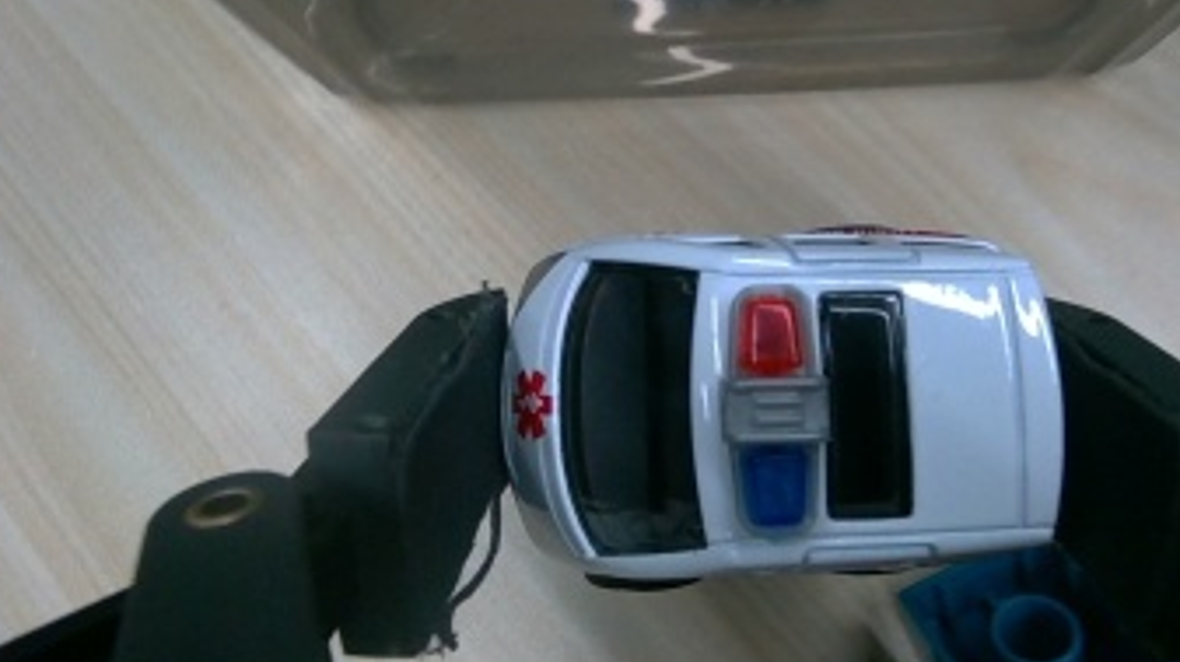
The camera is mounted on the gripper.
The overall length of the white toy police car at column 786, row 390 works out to six centimetres.
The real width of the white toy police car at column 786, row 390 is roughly three centimetres.
